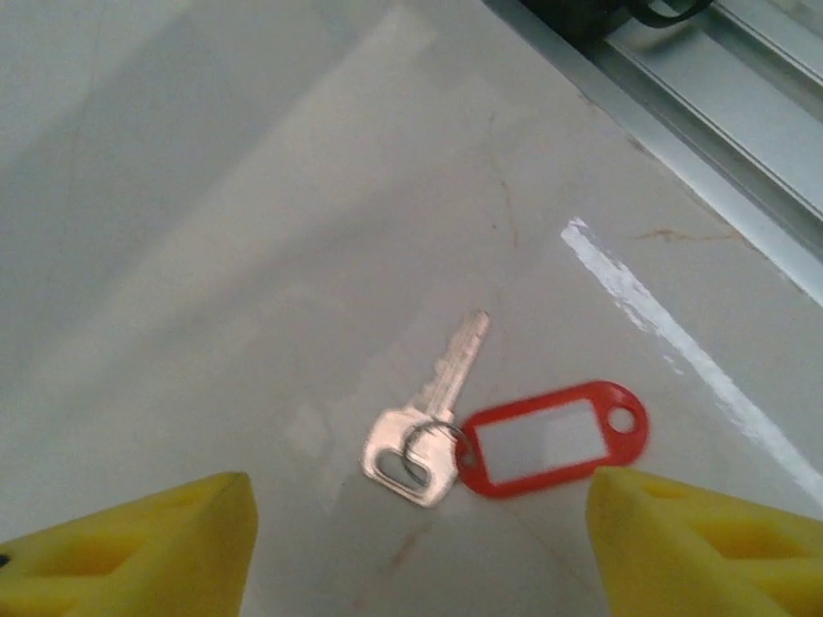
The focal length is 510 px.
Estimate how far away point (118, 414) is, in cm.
15.1
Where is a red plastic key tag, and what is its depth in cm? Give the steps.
Location: (547, 440)
Edges: (457, 463), (645, 415)
Size in the image = sqrt((645 - 457)^2 + (463 - 415)^2) = 194 px
Physical size: about 4.8 cm
Depth = focal length * physical size / size in the image = 510 * 4.8 / 194 = 12.6 cm
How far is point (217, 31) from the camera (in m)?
0.18
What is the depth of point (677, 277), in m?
0.13
